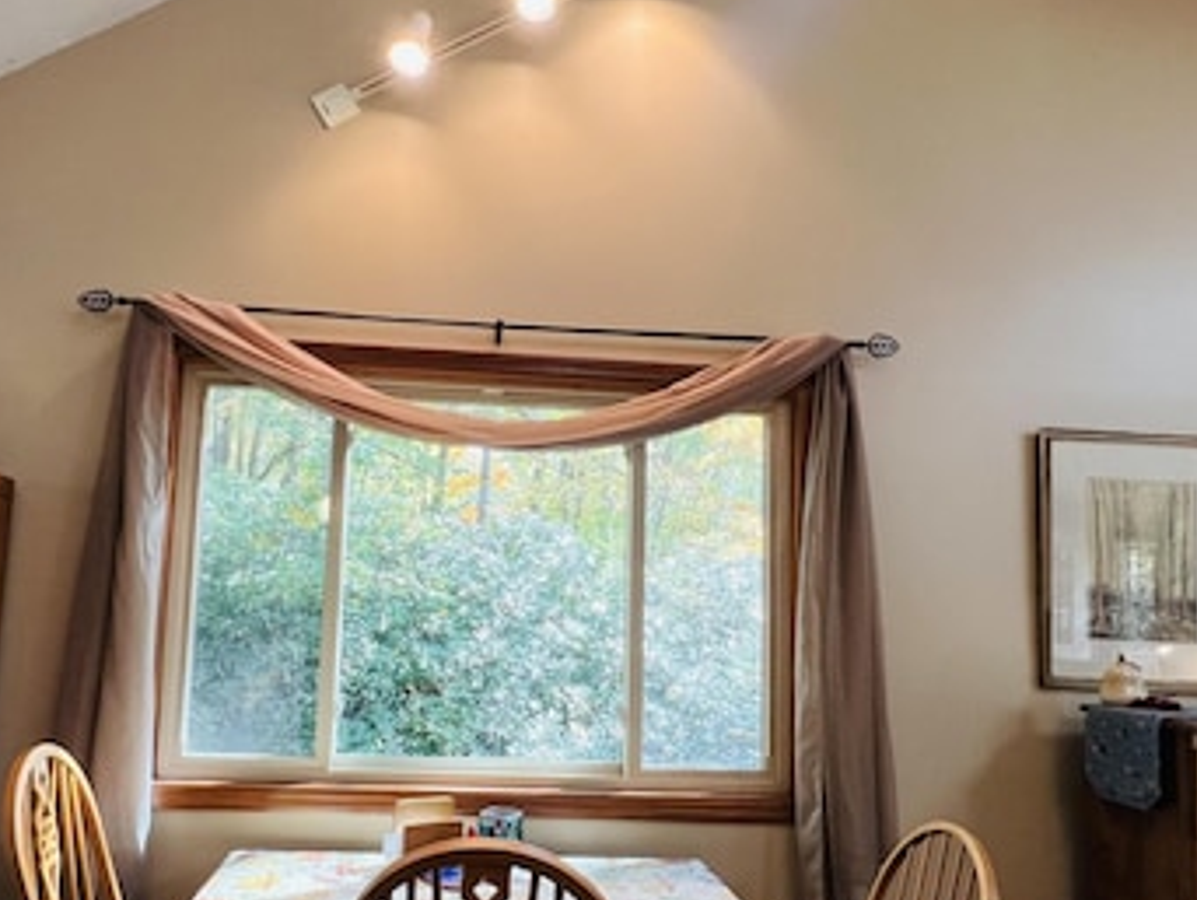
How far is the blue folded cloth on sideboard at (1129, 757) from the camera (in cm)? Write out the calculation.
Edges: (1129, 704), (1129, 810)
Actual size ~ 25.1 cm
Apparent size = 810 - 704 = 106 px
Focal length ~ 950 px
Depth = focal length * actual size / apparent size = 950 * 25.1 / 106 = 225.0 cm
